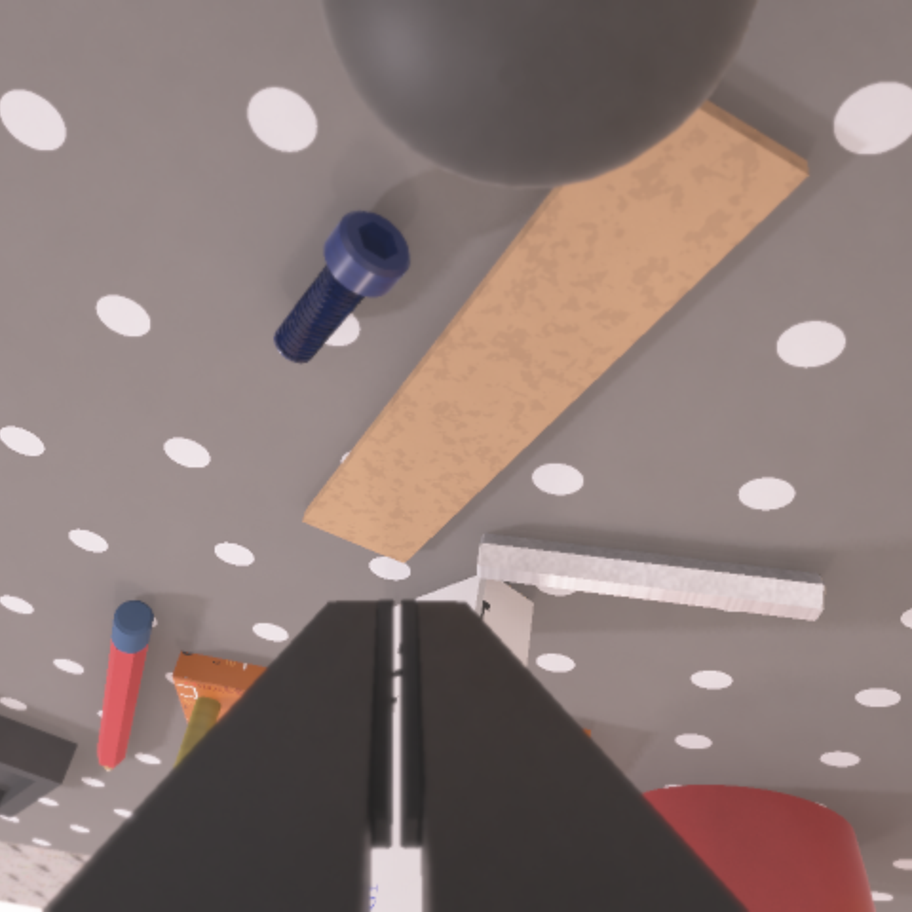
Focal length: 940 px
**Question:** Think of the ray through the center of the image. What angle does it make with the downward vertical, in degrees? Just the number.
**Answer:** 52

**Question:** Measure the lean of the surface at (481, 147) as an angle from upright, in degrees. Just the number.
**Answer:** 67

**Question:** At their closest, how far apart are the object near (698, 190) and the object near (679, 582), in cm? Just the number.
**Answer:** 0.9

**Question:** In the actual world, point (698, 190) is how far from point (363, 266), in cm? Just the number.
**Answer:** 4.8

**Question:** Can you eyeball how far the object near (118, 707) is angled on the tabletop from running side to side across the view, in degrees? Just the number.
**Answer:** 70

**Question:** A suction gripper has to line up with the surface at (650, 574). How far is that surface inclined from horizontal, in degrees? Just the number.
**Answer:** 61

